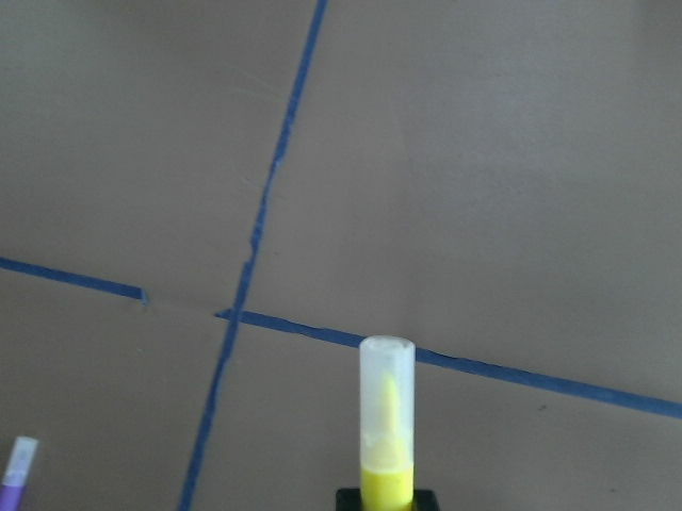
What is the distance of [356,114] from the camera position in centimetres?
43.8

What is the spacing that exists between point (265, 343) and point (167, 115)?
9.71 inches

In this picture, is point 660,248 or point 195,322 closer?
point 660,248

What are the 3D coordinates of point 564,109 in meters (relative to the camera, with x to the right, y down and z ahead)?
(0.181, -0.118, 0.402)

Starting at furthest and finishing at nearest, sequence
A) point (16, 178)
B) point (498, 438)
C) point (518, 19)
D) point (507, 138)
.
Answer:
point (16, 178) → point (518, 19) → point (507, 138) → point (498, 438)

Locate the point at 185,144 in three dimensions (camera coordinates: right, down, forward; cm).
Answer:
(-14.8, -10.4, 46.5)

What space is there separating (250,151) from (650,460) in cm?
38.9

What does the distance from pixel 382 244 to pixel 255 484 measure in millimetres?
209

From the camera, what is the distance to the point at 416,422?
36.1 centimetres

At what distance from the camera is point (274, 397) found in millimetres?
386

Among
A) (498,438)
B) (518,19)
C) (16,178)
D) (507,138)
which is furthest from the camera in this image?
(16,178)

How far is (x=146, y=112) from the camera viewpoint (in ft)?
1.59

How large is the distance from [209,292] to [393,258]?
0.523ft

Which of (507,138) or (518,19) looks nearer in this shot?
(507,138)

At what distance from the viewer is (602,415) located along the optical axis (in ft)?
1.11

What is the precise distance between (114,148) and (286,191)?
0.19m

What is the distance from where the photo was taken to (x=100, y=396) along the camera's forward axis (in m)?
0.41

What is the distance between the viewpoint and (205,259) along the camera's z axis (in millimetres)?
429

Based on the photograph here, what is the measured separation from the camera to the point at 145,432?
1.306 ft

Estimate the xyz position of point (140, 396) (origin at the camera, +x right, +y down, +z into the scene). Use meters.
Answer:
(-0.167, 0.118, 0.407)

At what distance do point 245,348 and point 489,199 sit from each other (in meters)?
0.23

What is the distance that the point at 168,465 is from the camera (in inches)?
15.25
